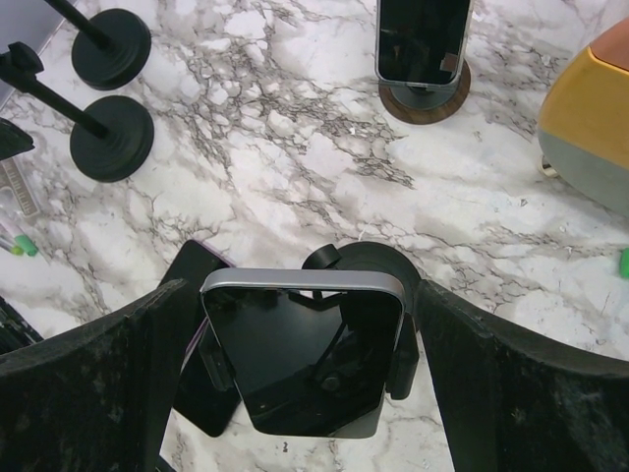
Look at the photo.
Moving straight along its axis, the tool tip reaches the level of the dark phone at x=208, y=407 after 4.0 centimetres.
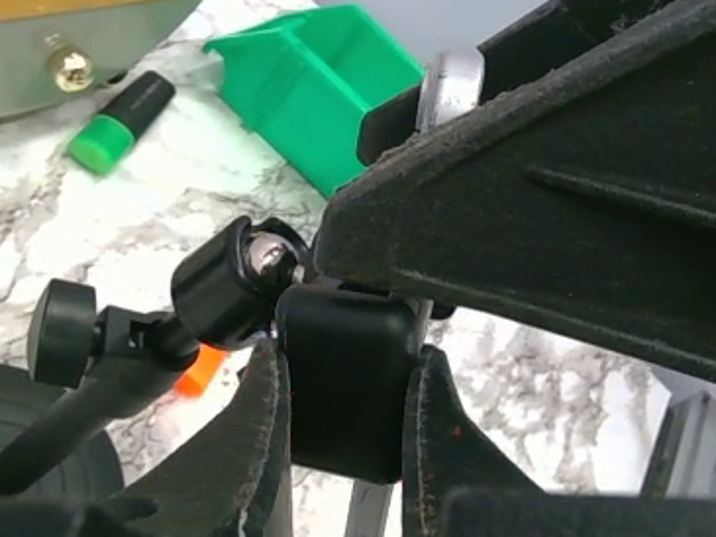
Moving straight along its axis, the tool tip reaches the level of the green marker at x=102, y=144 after 25.0 centimetres.
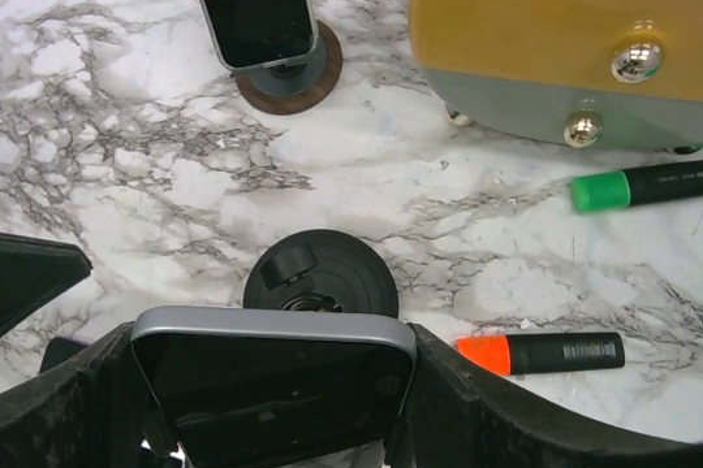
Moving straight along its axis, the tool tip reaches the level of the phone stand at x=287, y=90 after 30.7 centimetres.
